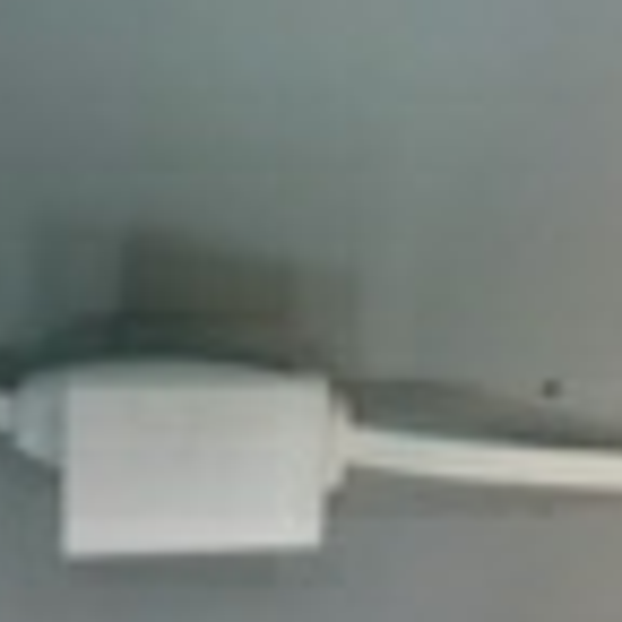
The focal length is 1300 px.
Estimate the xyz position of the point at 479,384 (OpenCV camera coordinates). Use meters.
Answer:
(0.031, 0.013, 0.238)

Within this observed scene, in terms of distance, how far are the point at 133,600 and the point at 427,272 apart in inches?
3.35

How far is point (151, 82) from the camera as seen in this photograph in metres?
0.224

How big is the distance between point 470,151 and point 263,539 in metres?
0.076

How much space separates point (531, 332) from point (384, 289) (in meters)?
0.028

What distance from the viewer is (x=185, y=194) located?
0.229m

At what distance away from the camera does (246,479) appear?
0.701 feet

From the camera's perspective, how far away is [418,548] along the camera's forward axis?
24.8 centimetres

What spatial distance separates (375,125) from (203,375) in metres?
0.053

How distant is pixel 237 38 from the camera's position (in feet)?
0.728

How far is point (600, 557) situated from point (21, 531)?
109 mm

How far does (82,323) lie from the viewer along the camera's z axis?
0.764ft

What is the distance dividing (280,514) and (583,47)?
0.093 m

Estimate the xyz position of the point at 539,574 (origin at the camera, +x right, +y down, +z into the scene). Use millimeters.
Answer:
(43, 50, 250)

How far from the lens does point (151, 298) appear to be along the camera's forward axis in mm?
233

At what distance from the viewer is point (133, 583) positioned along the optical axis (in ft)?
0.820

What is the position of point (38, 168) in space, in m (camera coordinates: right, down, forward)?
(-0.047, -0.025, 0.227)

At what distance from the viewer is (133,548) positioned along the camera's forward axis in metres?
0.213
